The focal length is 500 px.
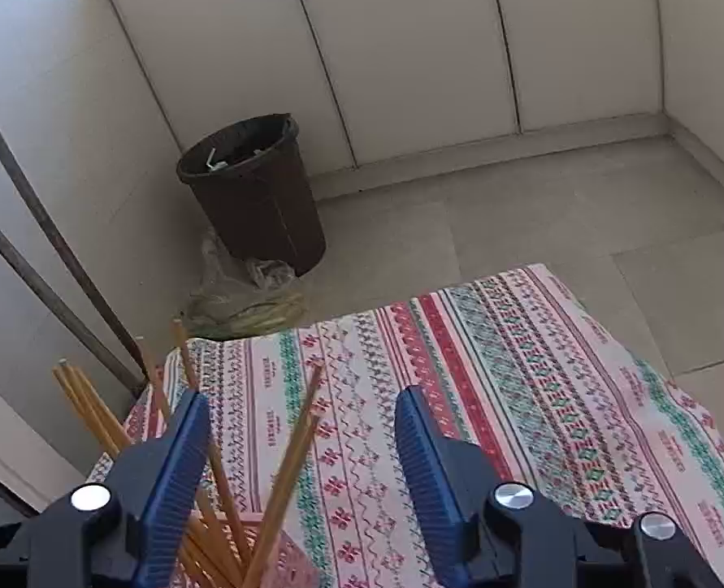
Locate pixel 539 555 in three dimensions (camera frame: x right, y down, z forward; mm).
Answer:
(28, 39, 65)

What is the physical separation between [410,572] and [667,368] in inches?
21.76

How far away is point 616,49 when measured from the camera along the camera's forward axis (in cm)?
93.9

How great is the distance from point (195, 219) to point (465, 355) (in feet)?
2.898

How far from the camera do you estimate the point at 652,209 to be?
0.919m

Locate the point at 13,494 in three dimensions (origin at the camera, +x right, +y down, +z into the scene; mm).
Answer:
(-344, 208, 386)

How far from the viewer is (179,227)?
106.3 cm

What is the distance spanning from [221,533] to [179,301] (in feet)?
2.614

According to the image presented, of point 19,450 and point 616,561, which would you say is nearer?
point 616,561

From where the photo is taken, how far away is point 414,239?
1054mm

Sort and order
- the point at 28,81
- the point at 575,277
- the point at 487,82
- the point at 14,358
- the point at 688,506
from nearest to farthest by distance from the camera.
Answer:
the point at 688,506 → the point at 14,358 → the point at 28,81 → the point at 575,277 → the point at 487,82

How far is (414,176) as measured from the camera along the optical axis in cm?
118.8

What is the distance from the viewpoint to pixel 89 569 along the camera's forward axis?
0.059 metres

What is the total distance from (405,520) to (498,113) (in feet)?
3.180

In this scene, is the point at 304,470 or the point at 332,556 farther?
the point at 304,470

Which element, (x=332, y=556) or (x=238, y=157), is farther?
(x=238, y=157)

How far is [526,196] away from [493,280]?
0.632m

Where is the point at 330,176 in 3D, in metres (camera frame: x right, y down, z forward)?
(-0.074, -0.283, 1.186)

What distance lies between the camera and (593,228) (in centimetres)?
92.9

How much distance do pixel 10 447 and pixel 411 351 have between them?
41.7 cm

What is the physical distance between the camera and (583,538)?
0.238 ft

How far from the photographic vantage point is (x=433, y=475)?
8.8cm

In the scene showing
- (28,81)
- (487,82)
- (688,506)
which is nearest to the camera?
(688,506)
